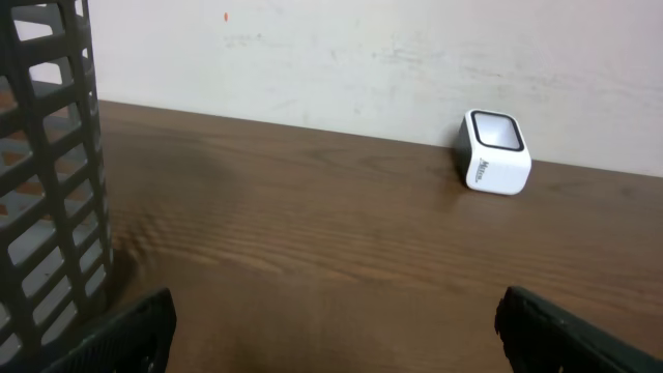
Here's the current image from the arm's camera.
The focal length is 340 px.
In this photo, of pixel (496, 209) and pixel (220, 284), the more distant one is pixel (496, 209).
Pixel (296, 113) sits 23.5 inches from the camera.
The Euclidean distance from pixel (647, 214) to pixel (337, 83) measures 20.7 inches.
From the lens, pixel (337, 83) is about 22.4 inches away.
